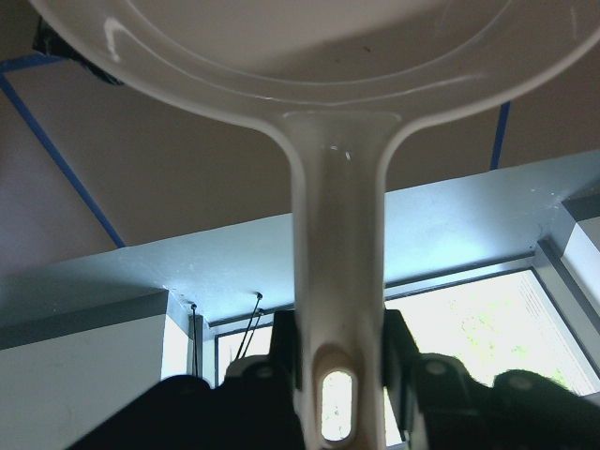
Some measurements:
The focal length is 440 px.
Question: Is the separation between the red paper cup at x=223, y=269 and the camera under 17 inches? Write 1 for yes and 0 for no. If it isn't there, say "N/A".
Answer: N/A

